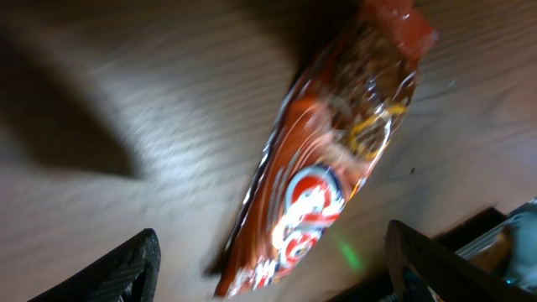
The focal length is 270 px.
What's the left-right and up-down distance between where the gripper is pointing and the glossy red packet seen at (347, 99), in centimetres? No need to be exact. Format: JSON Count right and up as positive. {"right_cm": 3, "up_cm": 5}
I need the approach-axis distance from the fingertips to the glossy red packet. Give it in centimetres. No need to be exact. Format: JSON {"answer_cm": 3}
